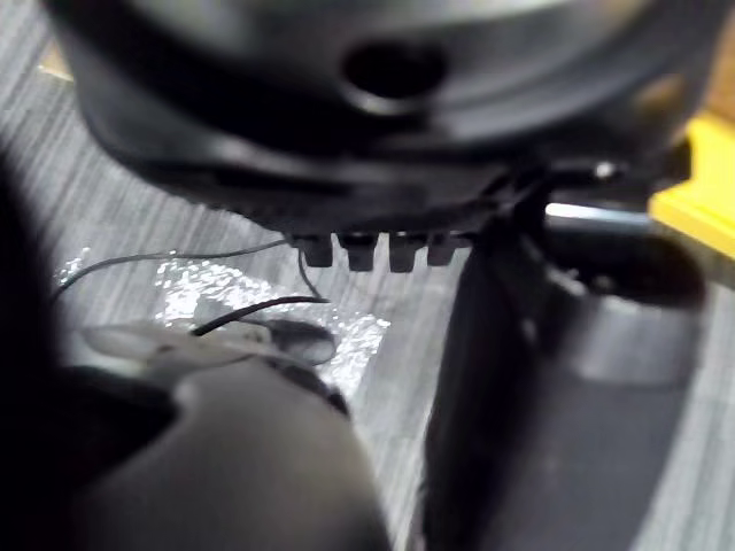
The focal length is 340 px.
**Question:** Estimate the distance that separates the spot at (x=53, y=145) and the spot at (x=341, y=458). (Unit: centimeters) A rough figure will do.
**Answer:** 84 centimetres

**Question:** depth of the spot at (x=453, y=504) relative to the spot at (x=582, y=293), how much more
(Unit: centimeters) A rough figure will do.
**Answer:** 2 centimetres

**Question:** Depth reading at the spot at (x=162, y=439)? (Unit: centimeters) A rough figure will do.
**Answer:** 7 centimetres

**Question:** What is the depth value of the spot at (x=393, y=443)? (Unit: centimeters) A rough figure will do.
**Answer:** 67 centimetres

**Question:** Depth reading at the spot at (x=341, y=458)? (Unit: centimeters) A rough figure will do.
**Answer:** 7 centimetres

**Question:** camera to the spot at (x=53, y=145) distance pls
(Unit: centimeters) A rough figure will do.
**Answer:** 60 centimetres

